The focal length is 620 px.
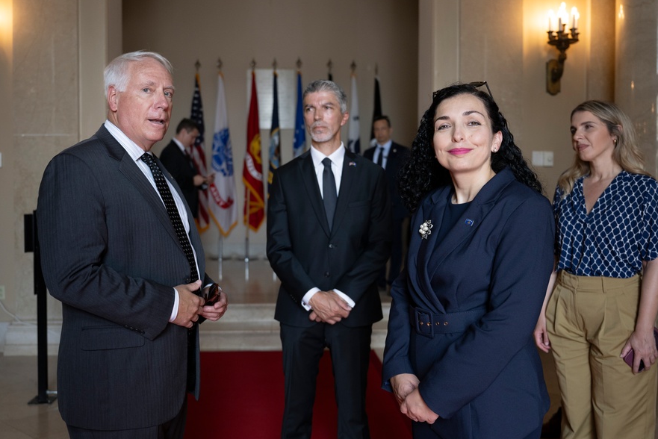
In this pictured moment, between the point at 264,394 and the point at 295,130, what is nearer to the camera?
the point at 264,394

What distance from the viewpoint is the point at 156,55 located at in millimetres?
1855

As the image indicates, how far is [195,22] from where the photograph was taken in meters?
7.98

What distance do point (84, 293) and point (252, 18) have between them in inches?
277

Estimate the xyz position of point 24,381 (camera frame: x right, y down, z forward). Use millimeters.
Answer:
(-2093, 1116, 4203)

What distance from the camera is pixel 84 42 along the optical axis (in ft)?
15.5

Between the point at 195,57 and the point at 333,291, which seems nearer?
the point at 333,291

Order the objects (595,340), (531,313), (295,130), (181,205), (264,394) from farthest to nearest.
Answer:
(295,130) → (264,394) → (595,340) → (181,205) → (531,313)

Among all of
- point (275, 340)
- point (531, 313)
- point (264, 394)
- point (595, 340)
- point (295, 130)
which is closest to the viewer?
point (531, 313)

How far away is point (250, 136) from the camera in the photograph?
25.2 ft

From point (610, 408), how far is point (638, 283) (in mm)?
510

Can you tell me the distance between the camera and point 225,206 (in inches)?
304

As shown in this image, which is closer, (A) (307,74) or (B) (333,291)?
(B) (333,291)

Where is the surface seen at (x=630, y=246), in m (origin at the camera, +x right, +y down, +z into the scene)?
(1.18, 0.11, 2.44)

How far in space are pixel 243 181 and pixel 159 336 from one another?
19.9ft

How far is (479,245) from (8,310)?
4503 millimetres

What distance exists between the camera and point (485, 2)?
487 cm

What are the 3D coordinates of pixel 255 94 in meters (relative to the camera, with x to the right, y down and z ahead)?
(-0.93, -1.58, 7.77)

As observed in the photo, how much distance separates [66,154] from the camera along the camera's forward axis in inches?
64.9

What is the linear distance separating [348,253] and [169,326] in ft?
3.34

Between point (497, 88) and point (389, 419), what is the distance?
110 inches

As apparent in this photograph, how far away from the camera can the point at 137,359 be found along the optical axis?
5.60 ft

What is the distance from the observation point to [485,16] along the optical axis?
16.0 feet
